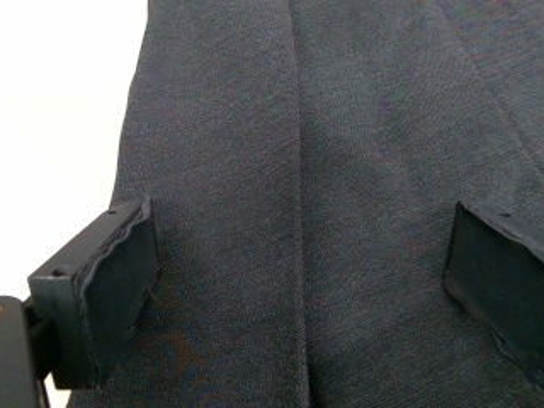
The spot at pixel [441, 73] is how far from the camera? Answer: 5.4 inches
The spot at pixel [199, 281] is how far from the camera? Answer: 4.0 inches
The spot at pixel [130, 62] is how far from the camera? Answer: 5.3 inches
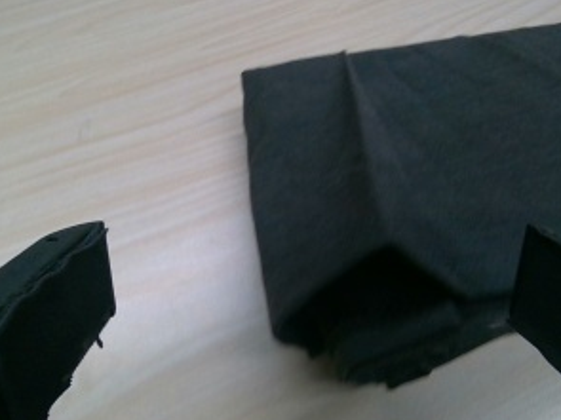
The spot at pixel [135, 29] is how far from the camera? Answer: 12.2 inches
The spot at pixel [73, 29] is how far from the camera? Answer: 12.3 inches
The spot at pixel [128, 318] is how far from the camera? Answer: 7.2 inches
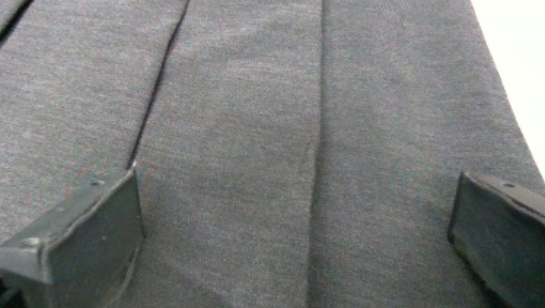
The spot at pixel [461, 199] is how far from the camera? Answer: 3.4 inches
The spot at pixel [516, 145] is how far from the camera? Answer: 3.9 inches
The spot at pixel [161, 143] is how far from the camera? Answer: 3.9 inches
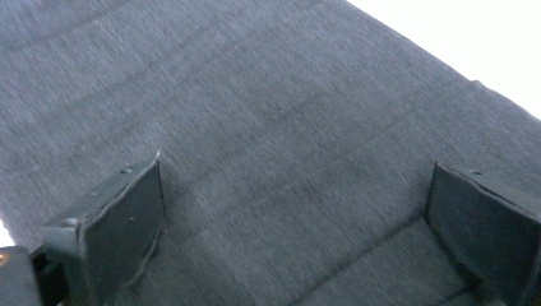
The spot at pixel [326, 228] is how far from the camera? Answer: 3.5 inches
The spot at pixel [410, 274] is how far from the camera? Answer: 3.3 inches
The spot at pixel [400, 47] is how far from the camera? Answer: 4.9 inches
